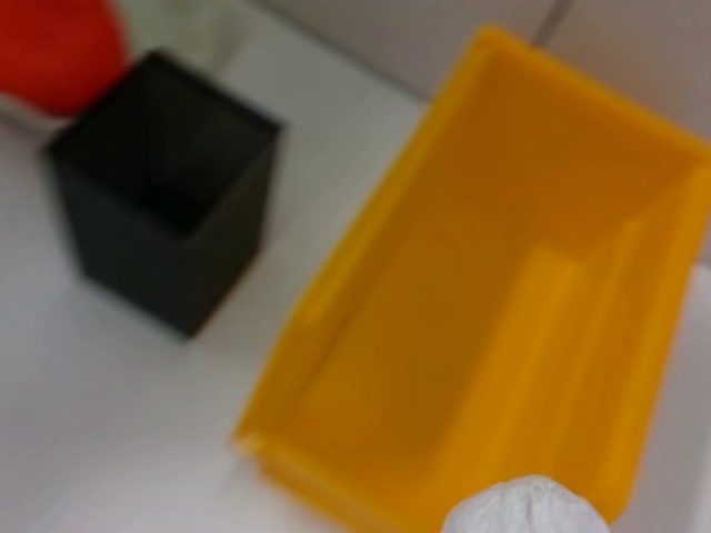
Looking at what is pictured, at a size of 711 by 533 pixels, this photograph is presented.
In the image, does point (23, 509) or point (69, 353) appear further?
point (69, 353)

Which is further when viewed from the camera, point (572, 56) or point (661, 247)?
point (572, 56)

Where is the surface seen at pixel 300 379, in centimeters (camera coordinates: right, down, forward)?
(-3.0, 5.3, 32.3)

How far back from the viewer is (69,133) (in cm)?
27.8

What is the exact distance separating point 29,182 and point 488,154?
0.26 m

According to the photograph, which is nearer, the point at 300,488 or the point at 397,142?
the point at 300,488

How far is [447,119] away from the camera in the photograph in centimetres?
31.3

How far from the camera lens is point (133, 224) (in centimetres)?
27.5

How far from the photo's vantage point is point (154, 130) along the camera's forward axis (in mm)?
340

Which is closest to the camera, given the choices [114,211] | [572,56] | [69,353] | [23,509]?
[114,211]

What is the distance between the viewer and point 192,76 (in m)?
0.30

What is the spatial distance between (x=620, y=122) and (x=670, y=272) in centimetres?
8.7

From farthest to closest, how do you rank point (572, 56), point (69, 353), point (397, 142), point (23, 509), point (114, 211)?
point (397, 142) > point (572, 56) > point (69, 353) > point (23, 509) > point (114, 211)

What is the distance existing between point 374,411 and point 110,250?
0.16 m

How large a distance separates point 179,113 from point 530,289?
230mm

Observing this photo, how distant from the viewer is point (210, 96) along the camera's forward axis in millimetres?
305

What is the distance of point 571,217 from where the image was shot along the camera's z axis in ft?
1.34

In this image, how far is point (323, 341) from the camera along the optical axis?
1.049 feet

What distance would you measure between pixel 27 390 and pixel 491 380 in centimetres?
24.2

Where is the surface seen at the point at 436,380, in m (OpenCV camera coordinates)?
(0.041, 0.062, 0.375)

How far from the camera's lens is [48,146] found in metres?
0.27

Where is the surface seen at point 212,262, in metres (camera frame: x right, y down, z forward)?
(-0.070, -0.003, 0.314)

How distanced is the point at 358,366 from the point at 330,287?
126 millimetres
